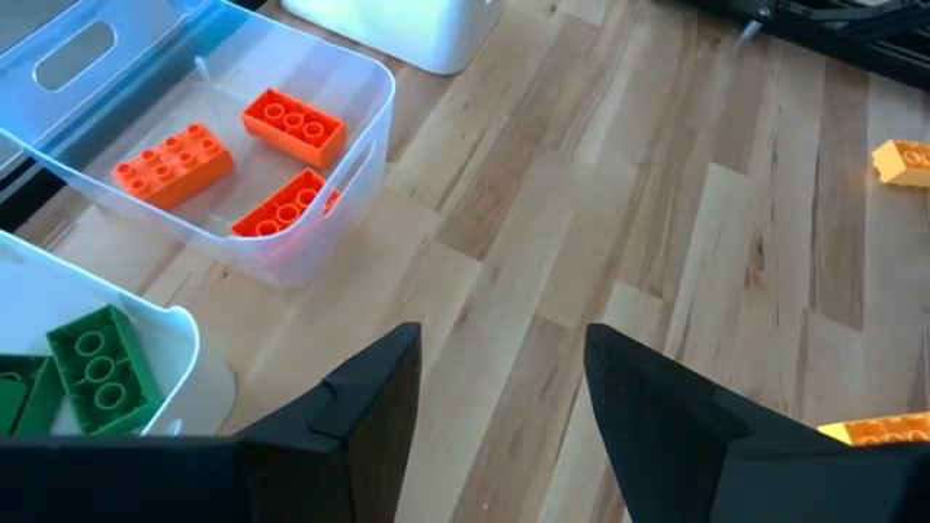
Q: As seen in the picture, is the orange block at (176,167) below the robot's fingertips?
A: Nope.
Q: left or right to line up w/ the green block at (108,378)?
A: left
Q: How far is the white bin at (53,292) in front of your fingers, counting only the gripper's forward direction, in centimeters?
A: 15.6
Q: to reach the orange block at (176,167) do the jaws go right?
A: Nope.
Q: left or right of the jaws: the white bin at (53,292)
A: left
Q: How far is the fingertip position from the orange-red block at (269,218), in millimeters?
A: 239
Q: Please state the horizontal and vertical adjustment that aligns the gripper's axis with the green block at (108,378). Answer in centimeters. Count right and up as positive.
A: [-19.5, -8.0]
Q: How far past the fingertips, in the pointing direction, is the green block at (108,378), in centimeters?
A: 10.7
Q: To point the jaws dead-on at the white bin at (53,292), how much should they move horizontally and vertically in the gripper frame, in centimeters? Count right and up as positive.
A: [-25.7, -5.4]
